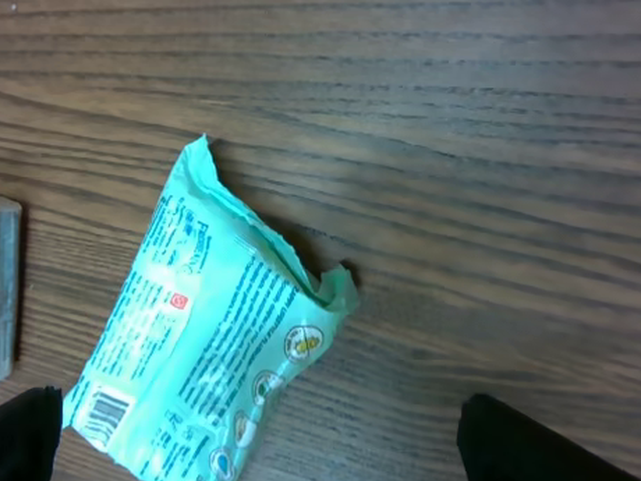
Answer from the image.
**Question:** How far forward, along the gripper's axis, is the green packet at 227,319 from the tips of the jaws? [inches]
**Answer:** 2 in

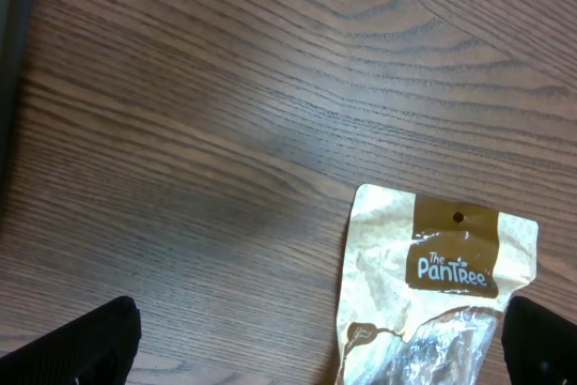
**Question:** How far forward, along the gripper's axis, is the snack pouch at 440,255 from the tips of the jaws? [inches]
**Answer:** 6 in

